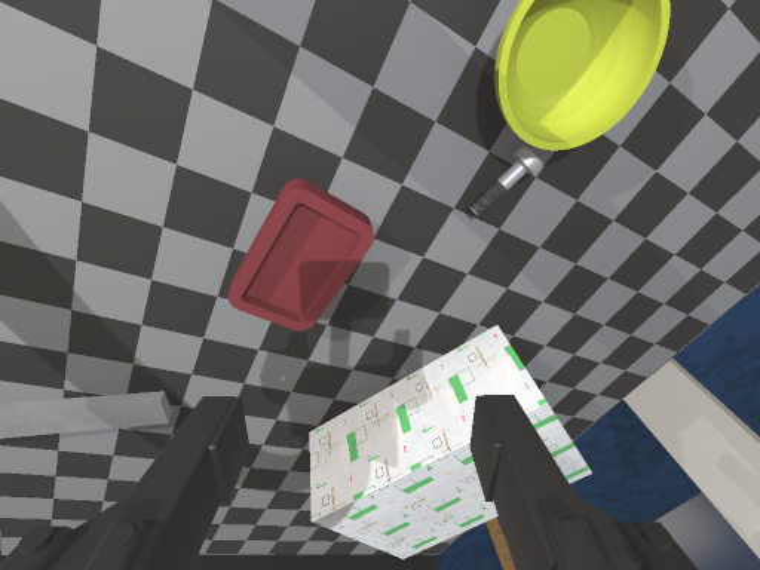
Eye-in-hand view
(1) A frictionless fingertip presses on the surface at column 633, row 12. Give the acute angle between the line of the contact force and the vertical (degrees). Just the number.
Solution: 58
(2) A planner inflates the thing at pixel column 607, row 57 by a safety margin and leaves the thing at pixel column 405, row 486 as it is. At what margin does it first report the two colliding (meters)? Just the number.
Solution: 0.165
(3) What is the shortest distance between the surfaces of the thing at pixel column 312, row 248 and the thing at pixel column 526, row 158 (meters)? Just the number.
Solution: 0.069
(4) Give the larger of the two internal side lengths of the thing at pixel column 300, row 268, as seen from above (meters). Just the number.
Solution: 0.084
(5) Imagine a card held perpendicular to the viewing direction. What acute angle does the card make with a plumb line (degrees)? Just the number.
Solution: 53
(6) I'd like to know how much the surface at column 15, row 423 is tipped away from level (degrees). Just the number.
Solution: 0
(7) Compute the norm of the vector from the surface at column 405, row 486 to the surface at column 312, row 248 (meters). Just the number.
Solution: 0.210
